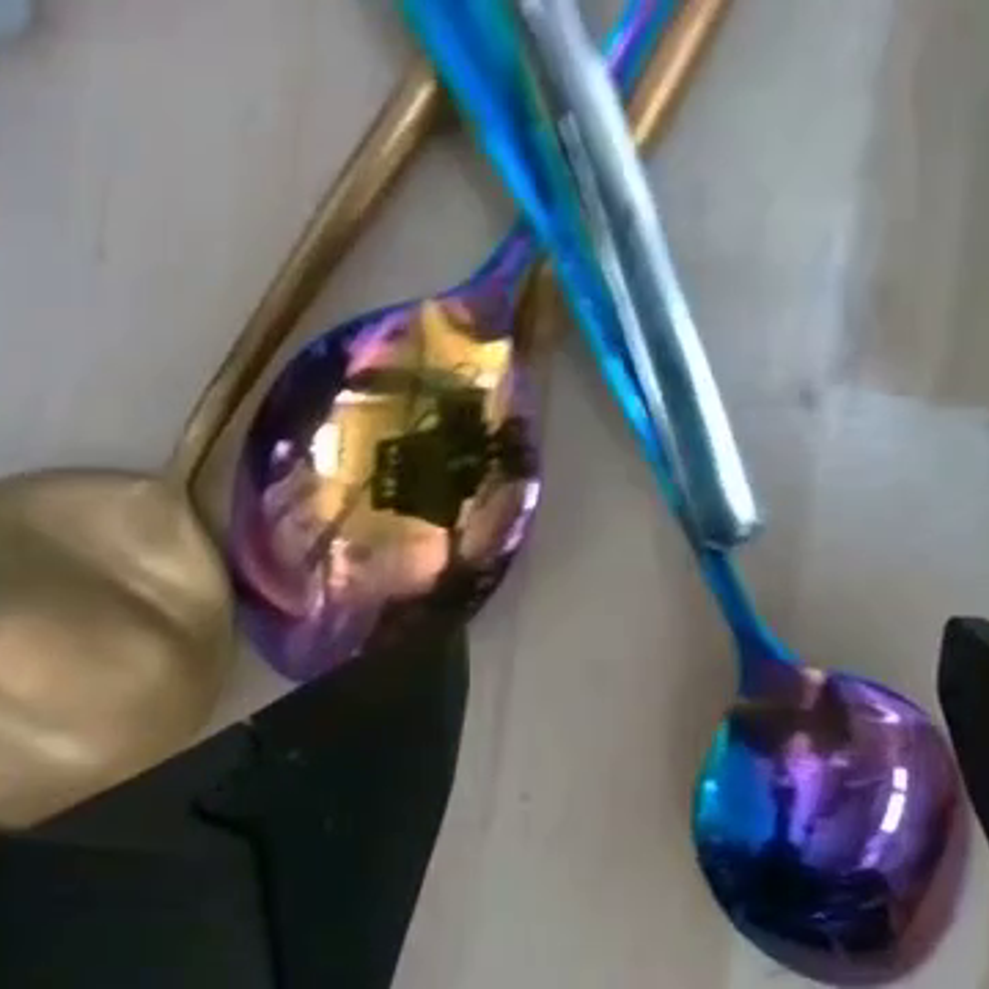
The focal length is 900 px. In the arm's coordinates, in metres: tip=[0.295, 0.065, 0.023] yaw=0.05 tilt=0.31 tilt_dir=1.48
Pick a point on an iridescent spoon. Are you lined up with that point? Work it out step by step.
Iridescent spoon: pixel (825, 809)
Spot straight below the gripper: (679, 600)
Error right in the picture ≈ 0.020 m
Error up in the picture ≈ -0.027 m
Picture right, in the arm's axes = (cos(yaw), sin(yaw)) = (cos(0.05), sin(0.05)) = (0.999, 0.050)
Picture up, in the arm's axes = (-sin(yaw), cos(yaw)) = (-0.050, 0.999)
Move = error right × picture right + error up × picture up = 0.020 × (0.999, 0.050) + (-0.027) × (-0.050, 0.999) = (0.021, -0.026) m
Target = tip + move = (0.295, 0.065) + (0.021, -0.026) = (0.316, 0.039) m
Length of the move = √(0.021² + (-0.026)²) = 0.033 m
Lined up (within 0.02 m)? 0.033 ≥ 0.02, so no
